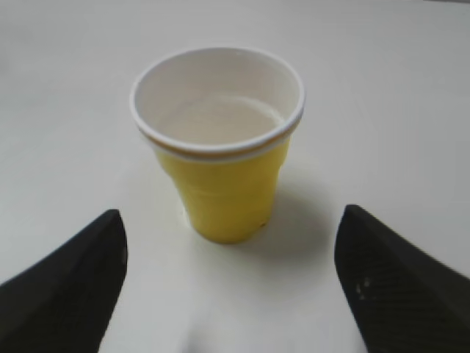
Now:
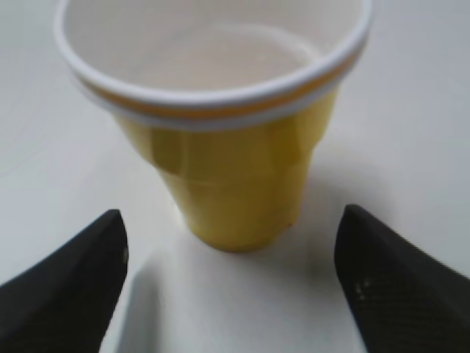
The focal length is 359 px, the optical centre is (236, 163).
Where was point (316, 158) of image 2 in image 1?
[284, 177]
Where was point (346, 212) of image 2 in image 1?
on the gripper
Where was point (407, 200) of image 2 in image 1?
[346, 206]
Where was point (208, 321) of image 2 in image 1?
[208, 289]
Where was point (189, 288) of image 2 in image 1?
[194, 268]
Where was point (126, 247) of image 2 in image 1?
on the gripper
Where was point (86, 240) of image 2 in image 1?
on the gripper
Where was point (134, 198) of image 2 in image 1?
[150, 208]
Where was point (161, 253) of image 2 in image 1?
[173, 245]
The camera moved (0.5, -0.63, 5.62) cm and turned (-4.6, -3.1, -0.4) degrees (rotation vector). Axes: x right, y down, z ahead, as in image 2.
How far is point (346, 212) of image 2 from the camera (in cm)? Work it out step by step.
In image 1: it moves with the camera, so can't triangulate
Depth by eye: about 11.3 cm
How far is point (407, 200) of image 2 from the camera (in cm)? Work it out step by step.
In image 1: (346, 206)
Lens distortion: small
Without the rotation = (346, 206) rotated by (4.6, 3.1, 0.4) degrees = (367, 178)
Disparity in x = 367 - 407 = -40 px
Pixels from centre = 367 - 236 = 131 px
Depth = (focal length * move right - pixels from centre * move ahead) / disparity = (359 * 0.5 - 131 * 5.62) / (-40) = (179.5 - 736.22) / (-40) = -556.72 / (-40) = 13.9 cm
